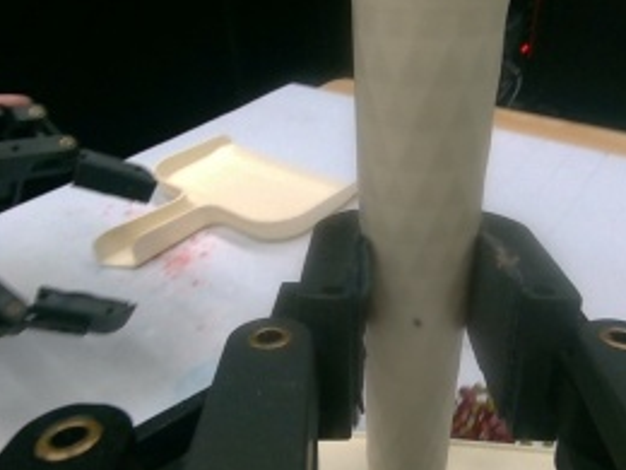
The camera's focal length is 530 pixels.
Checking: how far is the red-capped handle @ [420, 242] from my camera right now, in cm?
8.7 centimeters from the camera.

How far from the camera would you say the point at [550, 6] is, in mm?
About 1807 millimeters from the camera.

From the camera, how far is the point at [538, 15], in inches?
That's 73.0 inches.

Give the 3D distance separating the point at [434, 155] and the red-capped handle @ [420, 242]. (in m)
The distance is about 0.015 meters.

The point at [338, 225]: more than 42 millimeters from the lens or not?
Yes

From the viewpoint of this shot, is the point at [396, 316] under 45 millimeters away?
No

